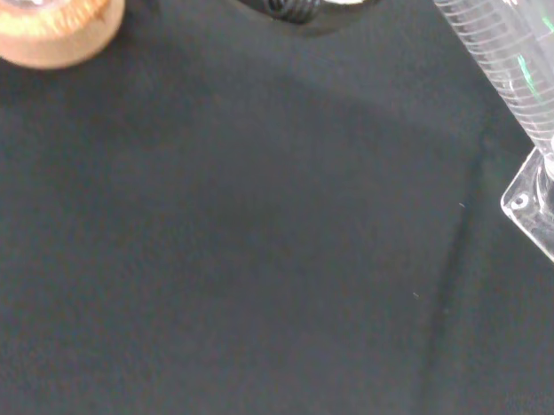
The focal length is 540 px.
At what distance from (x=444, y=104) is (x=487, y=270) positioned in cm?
9.8

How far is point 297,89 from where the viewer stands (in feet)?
0.99

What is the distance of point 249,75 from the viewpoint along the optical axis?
29.8cm

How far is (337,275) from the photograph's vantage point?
0.931ft

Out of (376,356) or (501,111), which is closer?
(376,356)

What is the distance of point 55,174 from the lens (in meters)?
0.27

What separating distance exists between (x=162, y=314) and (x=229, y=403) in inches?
2.12

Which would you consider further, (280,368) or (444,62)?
(444,62)

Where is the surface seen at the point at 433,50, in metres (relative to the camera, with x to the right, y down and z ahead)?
(0.092, -0.092, 0.320)

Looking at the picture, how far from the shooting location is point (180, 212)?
277mm

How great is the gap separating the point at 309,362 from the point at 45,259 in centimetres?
13.8

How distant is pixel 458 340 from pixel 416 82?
0.481 feet

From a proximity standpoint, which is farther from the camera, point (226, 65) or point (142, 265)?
point (226, 65)

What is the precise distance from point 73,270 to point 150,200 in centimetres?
4.9

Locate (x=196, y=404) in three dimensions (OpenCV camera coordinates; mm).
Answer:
(-38, 94, 259)

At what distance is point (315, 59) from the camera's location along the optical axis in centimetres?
30.6

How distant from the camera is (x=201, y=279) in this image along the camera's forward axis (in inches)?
10.70

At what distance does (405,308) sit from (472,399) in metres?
0.06

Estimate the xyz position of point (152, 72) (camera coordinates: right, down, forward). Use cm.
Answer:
(-6.6, -7.2, 28.9)

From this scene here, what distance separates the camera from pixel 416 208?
299 millimetres

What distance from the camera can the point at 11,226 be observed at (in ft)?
0.86
